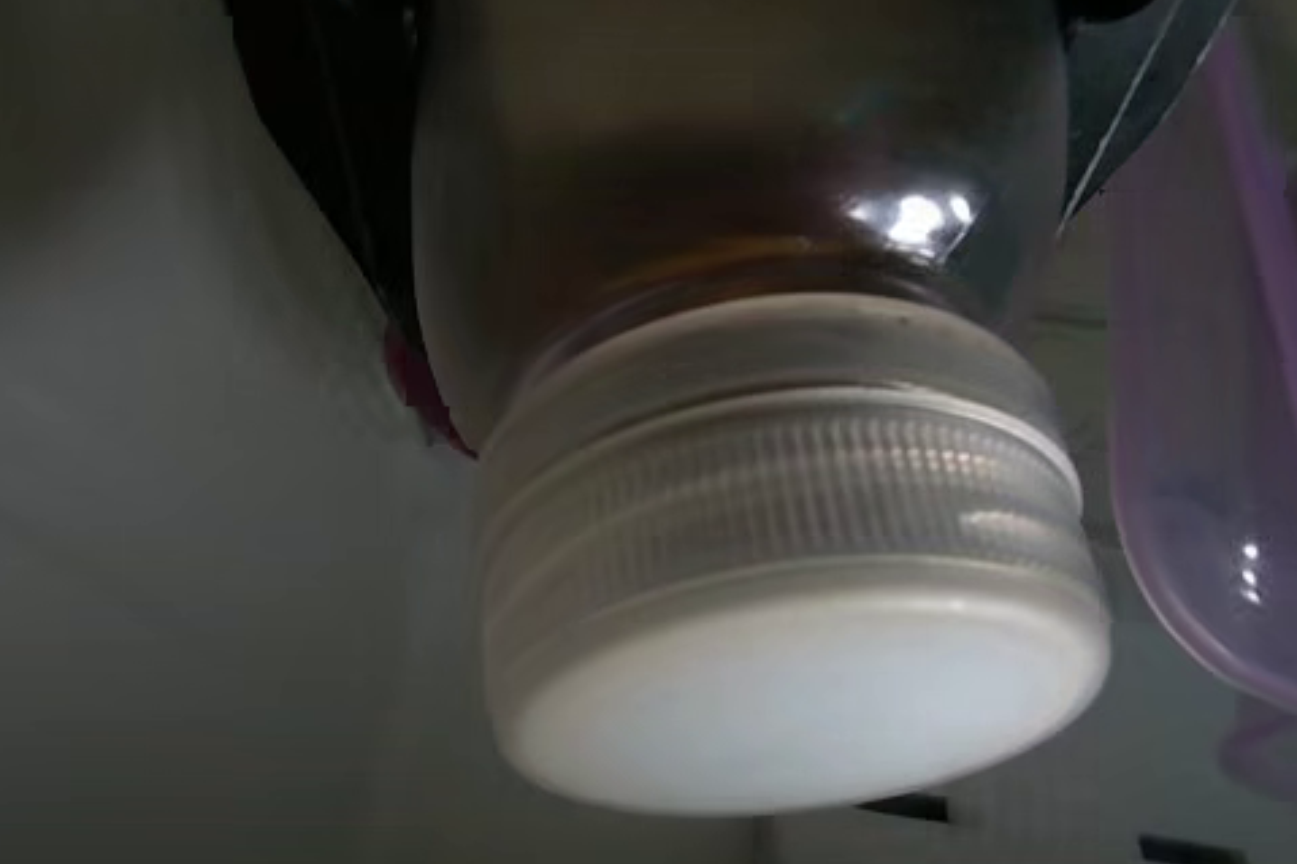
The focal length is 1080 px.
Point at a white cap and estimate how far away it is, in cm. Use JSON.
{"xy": [792, 580], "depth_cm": 5.7}
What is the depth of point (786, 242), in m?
0.063
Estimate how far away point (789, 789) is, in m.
0.078
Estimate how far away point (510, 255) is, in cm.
6.8
